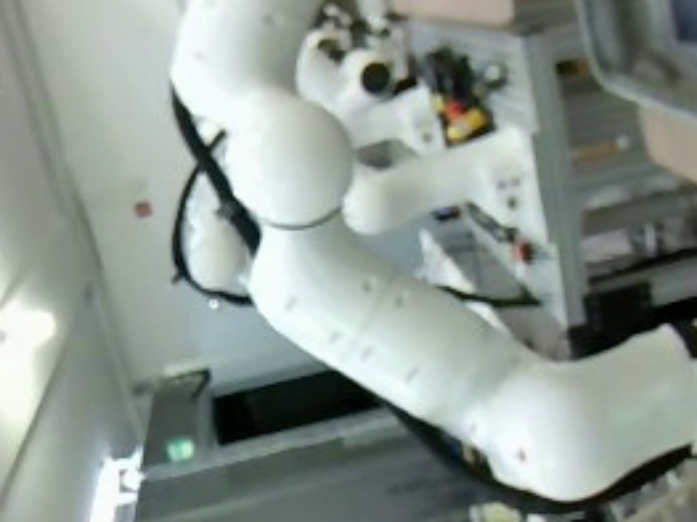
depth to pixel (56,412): 4.6 m
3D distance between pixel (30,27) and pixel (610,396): 5.8 m
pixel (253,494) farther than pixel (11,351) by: 1.2 m
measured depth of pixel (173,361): 6.5 m
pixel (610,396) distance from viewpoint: 0.8 m
